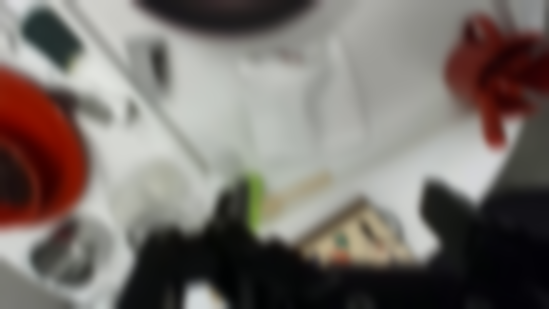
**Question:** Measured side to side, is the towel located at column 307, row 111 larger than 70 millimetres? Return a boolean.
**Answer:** True

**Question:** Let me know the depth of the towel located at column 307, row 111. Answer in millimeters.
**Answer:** 386 millimetres.

